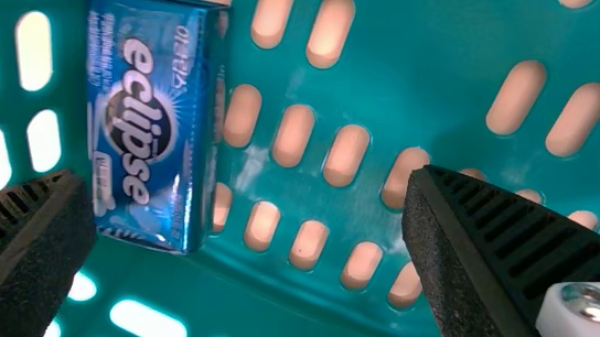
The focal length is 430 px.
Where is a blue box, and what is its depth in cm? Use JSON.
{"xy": [154, 45], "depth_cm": 11.7}
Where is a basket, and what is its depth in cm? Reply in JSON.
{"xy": [441, 25], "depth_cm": 12.1}
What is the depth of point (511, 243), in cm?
8.5
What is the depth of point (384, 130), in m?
0.135
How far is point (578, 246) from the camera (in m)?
0.079
